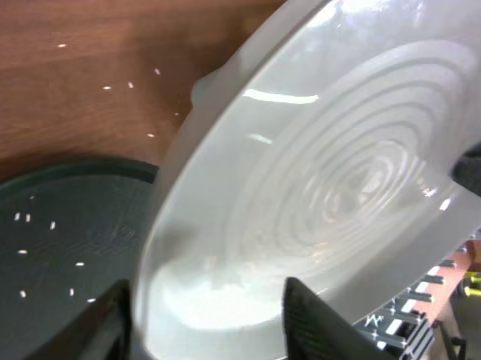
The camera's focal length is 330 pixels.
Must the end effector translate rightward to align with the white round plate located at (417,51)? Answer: yes
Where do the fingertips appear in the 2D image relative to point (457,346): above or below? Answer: above
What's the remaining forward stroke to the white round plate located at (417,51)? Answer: approx. 50 millimetres
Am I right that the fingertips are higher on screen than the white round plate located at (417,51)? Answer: no
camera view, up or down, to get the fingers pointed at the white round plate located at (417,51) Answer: up
